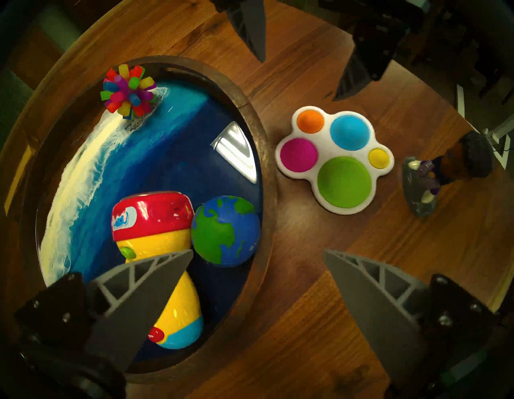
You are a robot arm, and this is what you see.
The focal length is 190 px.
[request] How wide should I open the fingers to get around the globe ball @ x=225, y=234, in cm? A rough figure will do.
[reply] The globe ball @ x=225, y=234: about 6 cm.
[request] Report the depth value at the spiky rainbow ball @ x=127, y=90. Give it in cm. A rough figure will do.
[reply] Estimated at 22 cm.
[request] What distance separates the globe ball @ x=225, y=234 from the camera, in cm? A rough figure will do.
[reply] The depth is 15 cm.
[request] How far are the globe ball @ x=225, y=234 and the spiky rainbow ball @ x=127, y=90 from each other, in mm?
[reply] About 223 mm apart.
